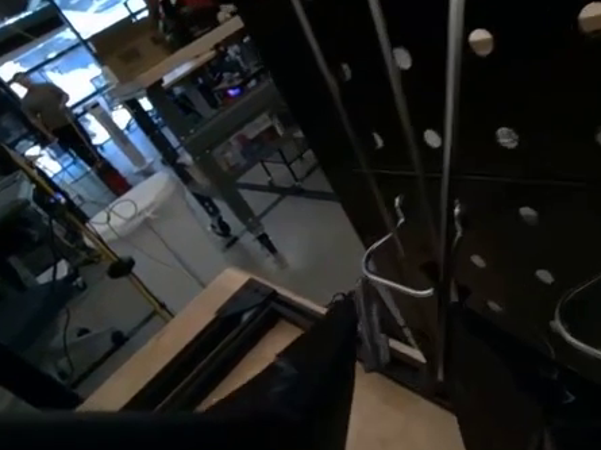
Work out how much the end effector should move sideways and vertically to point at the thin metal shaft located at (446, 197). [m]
0.023 m right and 0.010 m up to line up with the thin metal shaft located at (446, 197).

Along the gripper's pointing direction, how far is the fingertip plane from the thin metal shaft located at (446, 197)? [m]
That'd be 0.074 m.

